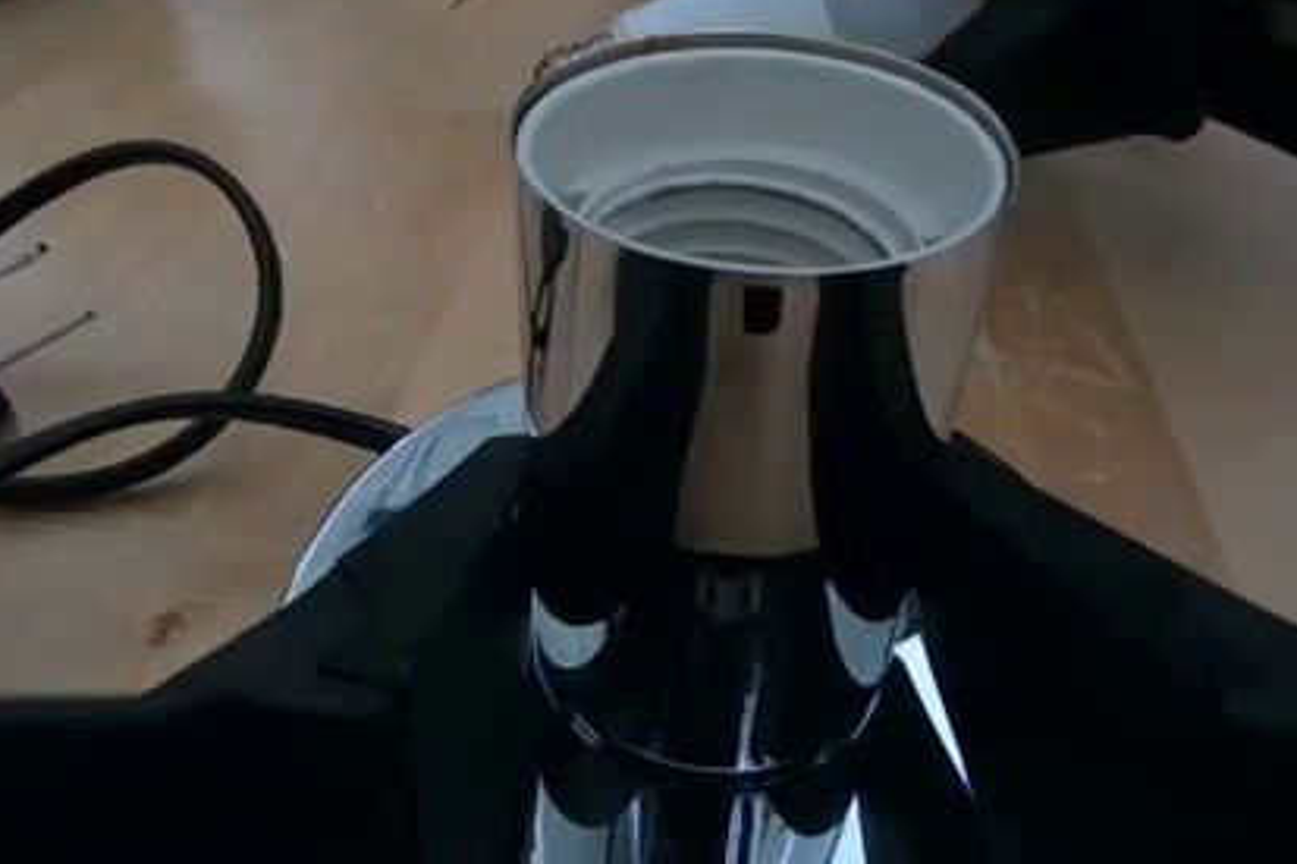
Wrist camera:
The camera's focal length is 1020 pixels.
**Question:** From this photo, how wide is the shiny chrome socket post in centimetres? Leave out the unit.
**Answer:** 3.4

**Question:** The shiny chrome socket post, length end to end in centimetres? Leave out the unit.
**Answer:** 6.6

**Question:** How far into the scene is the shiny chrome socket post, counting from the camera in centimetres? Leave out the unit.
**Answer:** 8.4

